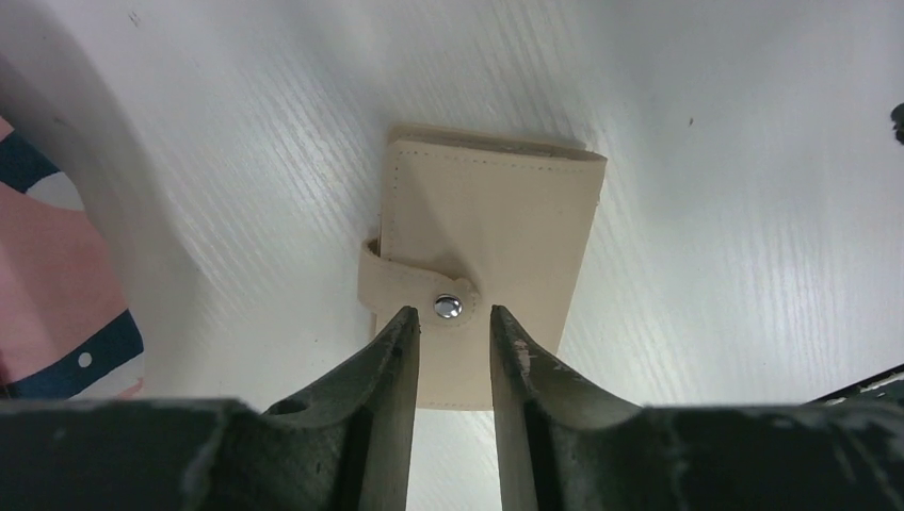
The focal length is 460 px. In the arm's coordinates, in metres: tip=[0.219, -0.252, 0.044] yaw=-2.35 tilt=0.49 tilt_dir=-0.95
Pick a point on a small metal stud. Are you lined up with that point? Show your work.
Small metal stud: pixel (447, 306)
Spot straight below the gripper: (450, 296)
Error right in the image ~ -0.001 m
Error up in the image ~ -0.004 m
Image right, in the arm's axes = (cos(yaw), sin(yaw)) = (cos(-2.35), sin(-2.35)) = (-0.703, -0.711)
Image up, in the arm's axes = (-sin(yaw), cos(yaw)) = (0.711, -0.703)
Move = error right * image right + error up * image up = -0.001 * (-0.703, -0.711) + (-0.004) * (0.711, -0.703) = (-0.002, 0.004) m
New position = tip + move = (0.219, -0.252) + (-0.002, 0.004) = (0.217, -0.248) m
Distance to move = sqrt((-0.002)**2 + 0.004**2) = 0.004 m
Lined up (within 0.02 m)? 0.004 < 0.02, so yes
